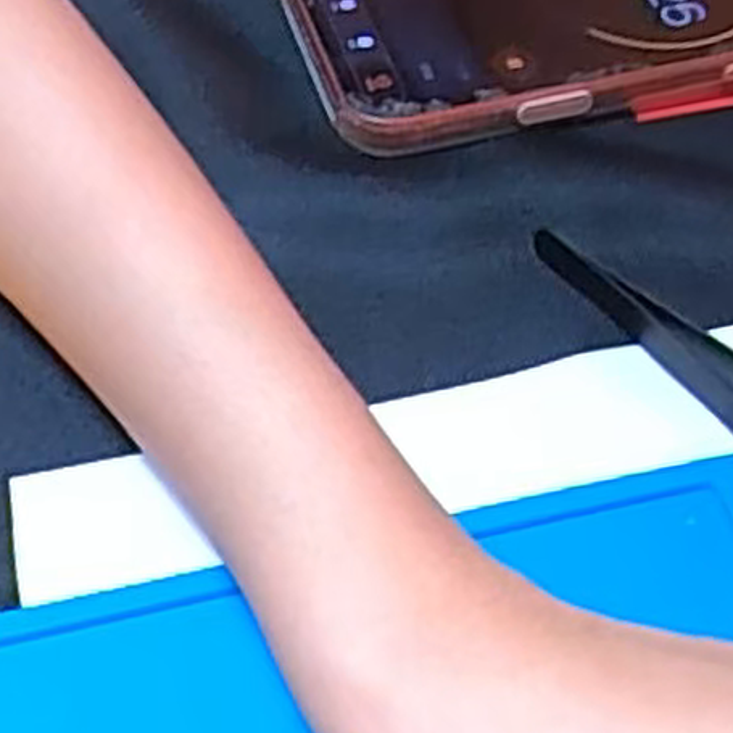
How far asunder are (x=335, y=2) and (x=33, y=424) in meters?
0.139

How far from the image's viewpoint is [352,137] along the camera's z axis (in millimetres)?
295

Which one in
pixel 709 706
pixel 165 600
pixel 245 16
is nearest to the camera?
pixel 709 706

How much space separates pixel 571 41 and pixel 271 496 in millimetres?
174

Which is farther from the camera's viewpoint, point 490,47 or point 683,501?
point 490,47

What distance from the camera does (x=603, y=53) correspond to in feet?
1.003

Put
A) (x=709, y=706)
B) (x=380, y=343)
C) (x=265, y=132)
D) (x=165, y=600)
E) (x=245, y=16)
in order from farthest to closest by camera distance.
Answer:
(x=245, y=16)
(x=265, y=132)
(x=380, y=343)
(x=165, y=600)
(x=709, y=706)

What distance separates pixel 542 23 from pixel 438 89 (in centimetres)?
4.1

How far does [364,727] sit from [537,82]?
177 mm

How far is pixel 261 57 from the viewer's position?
31.8cm

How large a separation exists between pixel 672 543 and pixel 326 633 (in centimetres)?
9.1

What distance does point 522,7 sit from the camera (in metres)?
0.319

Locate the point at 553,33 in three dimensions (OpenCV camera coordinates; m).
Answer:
(0.048, -0.086, 0.312)

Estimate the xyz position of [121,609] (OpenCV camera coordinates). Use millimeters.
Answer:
(-44, 44, 226)

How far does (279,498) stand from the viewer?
0.608ft

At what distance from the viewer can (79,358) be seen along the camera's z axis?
0.236m

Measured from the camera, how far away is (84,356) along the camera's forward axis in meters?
0.232

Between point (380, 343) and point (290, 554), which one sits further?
point (380, 343)

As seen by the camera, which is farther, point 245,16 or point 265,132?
point 245,16

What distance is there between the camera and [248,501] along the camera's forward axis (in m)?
0.187

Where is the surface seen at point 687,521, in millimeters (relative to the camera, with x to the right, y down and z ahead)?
(63, 30, 241)

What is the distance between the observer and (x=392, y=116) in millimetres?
293
